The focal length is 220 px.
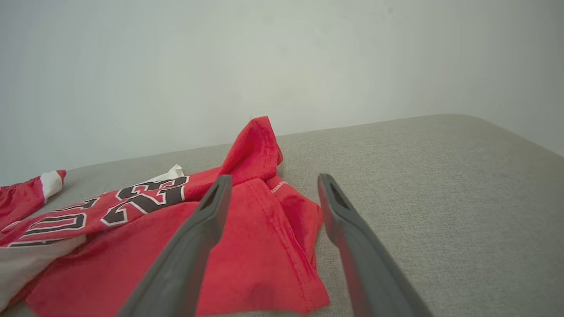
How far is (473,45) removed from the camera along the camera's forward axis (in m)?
0.50

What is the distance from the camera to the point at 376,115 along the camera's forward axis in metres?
0.60

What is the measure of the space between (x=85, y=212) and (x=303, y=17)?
1.861 feet

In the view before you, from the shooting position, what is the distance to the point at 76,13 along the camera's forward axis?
1.713ft

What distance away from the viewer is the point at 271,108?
0.61 meters

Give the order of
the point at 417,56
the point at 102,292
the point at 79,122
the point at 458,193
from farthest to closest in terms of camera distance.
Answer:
the point at 79,122 → the point at 417,56 → the point at 458,193 → the point at 102,292

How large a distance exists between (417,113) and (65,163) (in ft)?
3.89

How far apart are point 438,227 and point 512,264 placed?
5.7 cm

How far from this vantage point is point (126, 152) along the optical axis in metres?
0.72

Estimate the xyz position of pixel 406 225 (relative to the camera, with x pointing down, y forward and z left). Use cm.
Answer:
(4.9, 20.9, -12.1)

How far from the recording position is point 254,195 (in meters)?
0.22

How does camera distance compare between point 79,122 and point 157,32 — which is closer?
point 157,32

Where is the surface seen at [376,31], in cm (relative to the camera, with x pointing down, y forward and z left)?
(-34.8, 50.8, -22.5)

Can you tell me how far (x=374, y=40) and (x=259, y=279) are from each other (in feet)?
1.94

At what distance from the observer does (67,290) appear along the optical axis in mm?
199

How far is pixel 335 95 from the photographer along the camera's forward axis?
586 millimetres

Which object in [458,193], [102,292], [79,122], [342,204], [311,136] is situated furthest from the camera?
[79,122]

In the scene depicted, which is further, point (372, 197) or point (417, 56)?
point (417, 56)

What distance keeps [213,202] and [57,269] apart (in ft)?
0.82

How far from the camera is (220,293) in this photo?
0.18 m

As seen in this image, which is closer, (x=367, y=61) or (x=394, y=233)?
(x=394, y=233)

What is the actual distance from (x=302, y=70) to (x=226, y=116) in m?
0.25

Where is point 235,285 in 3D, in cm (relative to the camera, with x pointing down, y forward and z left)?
(9.0, 17.5, 3.8)
